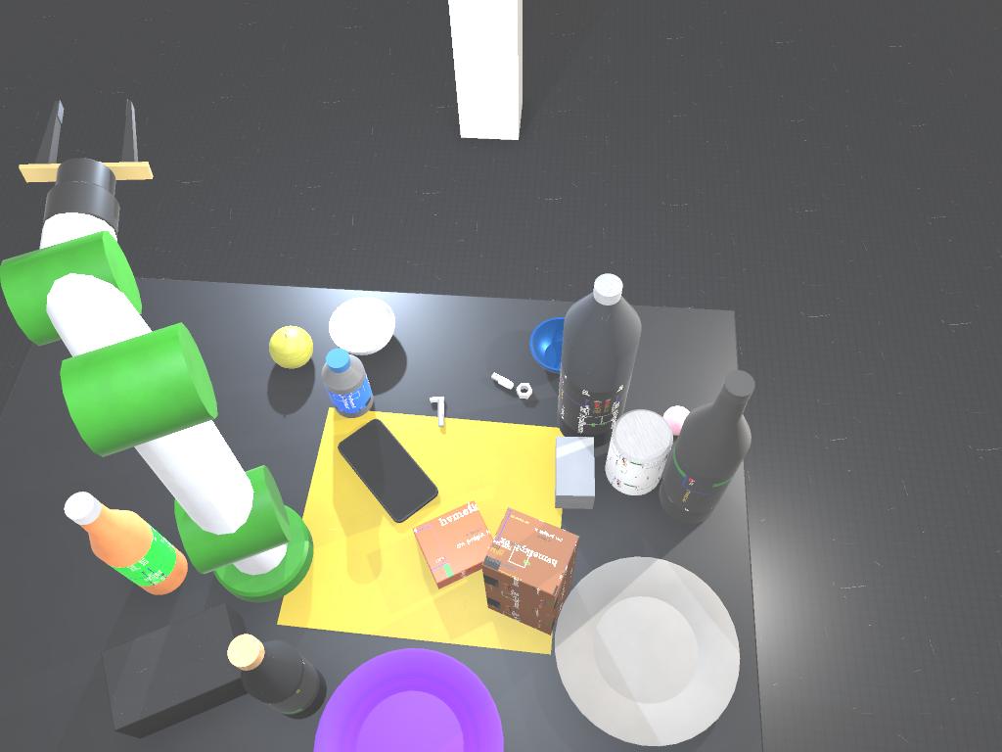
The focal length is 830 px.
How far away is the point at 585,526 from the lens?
1.07 metres

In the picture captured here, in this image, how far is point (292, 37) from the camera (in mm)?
2479

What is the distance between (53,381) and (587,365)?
787 millimetres

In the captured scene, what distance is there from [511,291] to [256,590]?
1.14 m

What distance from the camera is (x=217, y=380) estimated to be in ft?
3.91

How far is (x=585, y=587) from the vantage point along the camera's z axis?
1.02 metres

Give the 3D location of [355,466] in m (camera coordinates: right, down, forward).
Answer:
(-0.194, 0.121, 1.110)

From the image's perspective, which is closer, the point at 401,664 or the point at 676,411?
the point at 401,664

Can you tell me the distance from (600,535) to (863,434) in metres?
0.98

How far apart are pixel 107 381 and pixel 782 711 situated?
132.3cm

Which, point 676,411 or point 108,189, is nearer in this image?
point 108,189

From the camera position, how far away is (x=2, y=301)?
2021 mm

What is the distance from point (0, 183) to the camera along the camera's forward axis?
221.4 cm

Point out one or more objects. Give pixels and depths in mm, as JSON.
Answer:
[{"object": "bottle", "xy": [597, 361], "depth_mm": 929}, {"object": "block", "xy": [574, 472], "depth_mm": 1058}]

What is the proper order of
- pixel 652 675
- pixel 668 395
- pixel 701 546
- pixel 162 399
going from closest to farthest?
pixel 162 399
pixel 652 675
pixel 701 546
pixel 668 395

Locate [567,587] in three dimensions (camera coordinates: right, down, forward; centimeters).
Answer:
(7.8, 25.0, 98.1)

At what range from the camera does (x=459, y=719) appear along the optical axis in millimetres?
954

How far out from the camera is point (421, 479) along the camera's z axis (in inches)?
43.25
